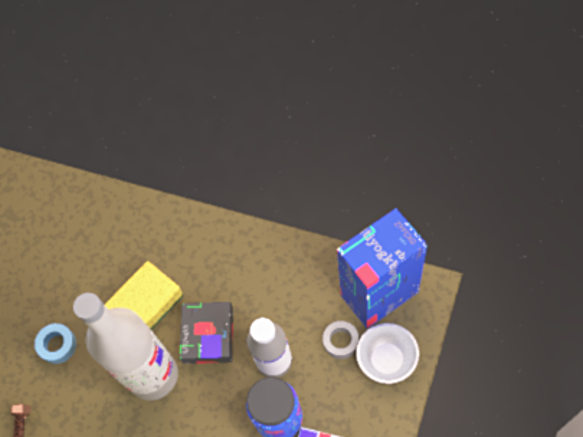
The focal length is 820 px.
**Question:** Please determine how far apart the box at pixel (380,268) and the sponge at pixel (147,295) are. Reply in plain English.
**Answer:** Between the box at pixel (380,268) and the sponge at pixel (147,295), the distance is 14.4 inches.

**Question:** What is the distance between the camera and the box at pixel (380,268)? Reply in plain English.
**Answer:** The estimated depth of the box at pixel (380,268) from the camera is 40.6 inches.

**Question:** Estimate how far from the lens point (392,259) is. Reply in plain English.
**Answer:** Measured from the camera, point (392,259) is 40.8 inches away.

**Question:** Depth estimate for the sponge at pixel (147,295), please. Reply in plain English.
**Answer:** Seen from the camera, the sponge at pixel (147,295) lies at a depth of 47.1 inches.

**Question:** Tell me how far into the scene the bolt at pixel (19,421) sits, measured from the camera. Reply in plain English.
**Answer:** The z-distance from the camera to the bolt at pixel (19,421) is 45.2 inches.

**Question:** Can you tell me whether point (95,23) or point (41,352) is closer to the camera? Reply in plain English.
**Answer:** Comparing how far point (95,23) and point (41,352) are from the camera, the nearer is point (41,352).

